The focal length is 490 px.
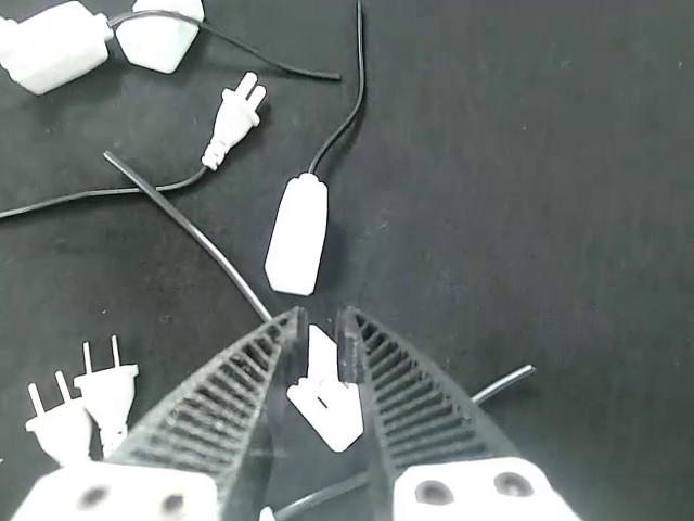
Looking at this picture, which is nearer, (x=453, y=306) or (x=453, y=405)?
(x=453, y=405)

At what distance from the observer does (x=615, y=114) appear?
26.9 cm

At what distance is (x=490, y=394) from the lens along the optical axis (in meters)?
0.218

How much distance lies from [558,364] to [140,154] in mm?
233

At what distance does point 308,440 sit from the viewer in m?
0.216

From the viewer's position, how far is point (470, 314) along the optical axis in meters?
0.234

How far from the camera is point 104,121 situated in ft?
0.882

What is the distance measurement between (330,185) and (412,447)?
0.597 ft

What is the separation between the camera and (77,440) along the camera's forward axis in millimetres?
207

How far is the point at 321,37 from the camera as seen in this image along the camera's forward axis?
11.30 inches

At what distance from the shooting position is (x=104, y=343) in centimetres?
23.0

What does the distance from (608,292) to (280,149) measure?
17.9cm

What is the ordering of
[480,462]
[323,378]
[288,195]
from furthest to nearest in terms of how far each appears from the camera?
[288,195] → [323,378] → [480,462]

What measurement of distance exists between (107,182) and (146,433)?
0.654 feet

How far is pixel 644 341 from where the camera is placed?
0.229 meters

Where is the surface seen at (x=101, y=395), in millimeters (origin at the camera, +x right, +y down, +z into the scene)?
(-103, 61, 212)

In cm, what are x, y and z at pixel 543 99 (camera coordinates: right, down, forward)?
(11.1, -8.5, 27.2)

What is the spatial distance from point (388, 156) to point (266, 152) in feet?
0.214

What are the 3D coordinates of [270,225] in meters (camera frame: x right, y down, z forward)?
(-0.036, -0.014, 0.249)

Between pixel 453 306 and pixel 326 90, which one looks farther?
pixel 326 90

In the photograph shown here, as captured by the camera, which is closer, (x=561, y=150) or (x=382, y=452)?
(x=382, y=452)

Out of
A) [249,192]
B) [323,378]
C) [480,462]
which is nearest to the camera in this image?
[480,462]
